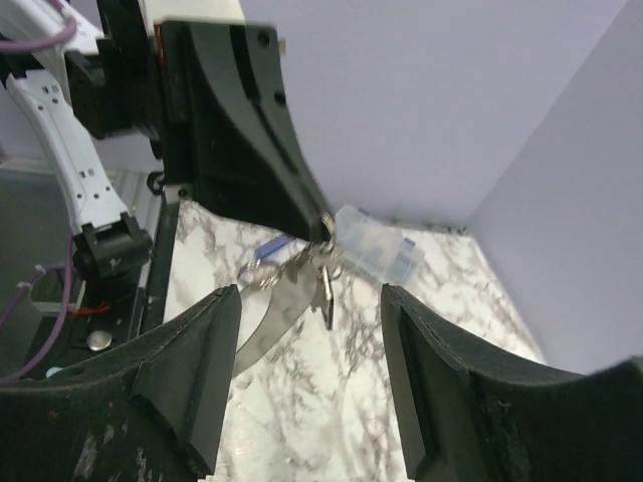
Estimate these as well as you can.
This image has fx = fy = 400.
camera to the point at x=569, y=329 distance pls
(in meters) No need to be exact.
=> about 0.75 meters
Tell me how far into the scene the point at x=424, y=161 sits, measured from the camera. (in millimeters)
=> about 879 millimeters
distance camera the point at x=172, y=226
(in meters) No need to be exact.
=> about 0.73 meters
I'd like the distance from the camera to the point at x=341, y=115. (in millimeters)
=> about 763 millimeters
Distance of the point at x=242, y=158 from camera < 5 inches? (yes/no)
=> no
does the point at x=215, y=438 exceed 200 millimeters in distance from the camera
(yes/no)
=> no
